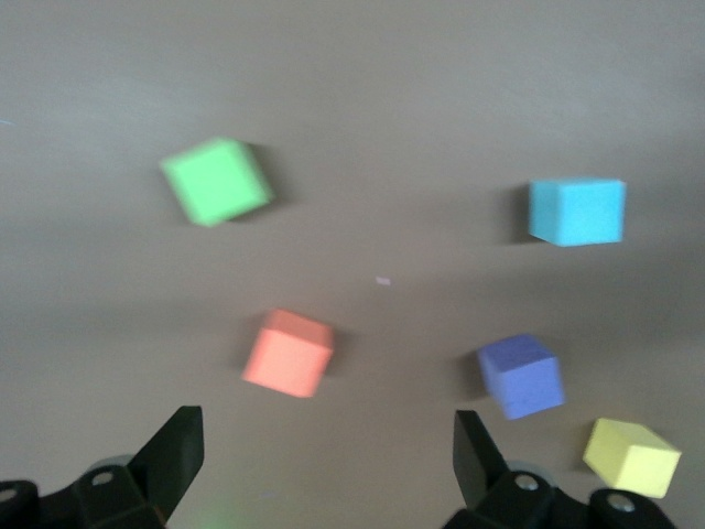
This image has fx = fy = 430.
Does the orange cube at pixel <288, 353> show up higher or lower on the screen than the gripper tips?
higher
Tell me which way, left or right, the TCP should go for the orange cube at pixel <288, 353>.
left
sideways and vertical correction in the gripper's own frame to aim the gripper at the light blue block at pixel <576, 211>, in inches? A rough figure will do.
right 8 inches, then up 4 inches
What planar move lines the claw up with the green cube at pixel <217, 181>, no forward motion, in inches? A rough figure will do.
left 4 inches, then up 5 inches
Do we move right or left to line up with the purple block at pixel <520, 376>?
right
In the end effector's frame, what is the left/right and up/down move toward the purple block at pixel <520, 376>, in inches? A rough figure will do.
right 7 inches, then down 3 inches
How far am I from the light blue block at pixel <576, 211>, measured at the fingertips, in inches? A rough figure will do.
13 inches
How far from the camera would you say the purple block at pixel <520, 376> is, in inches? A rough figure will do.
17 inches
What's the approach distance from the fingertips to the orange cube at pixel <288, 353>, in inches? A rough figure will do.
10 inches
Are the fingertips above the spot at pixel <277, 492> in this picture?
yes
